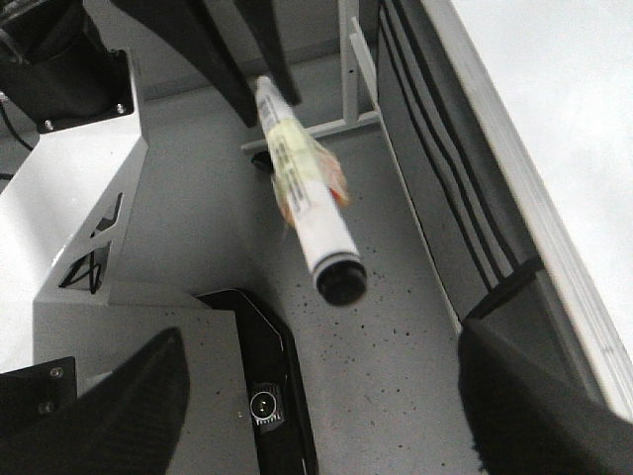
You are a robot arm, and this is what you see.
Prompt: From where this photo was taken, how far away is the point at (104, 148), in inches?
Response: Around 18.3 in.

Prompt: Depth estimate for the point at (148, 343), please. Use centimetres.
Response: Looks like 9.9 cm.

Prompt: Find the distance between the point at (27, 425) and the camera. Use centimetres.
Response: 35.4 cm or so.

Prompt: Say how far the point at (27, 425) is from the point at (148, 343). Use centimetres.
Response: Somewhere around 33.4 cm.

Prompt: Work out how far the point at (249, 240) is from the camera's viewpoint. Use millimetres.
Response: It's 1200 mm away.

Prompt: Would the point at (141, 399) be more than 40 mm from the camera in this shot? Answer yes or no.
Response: Yes

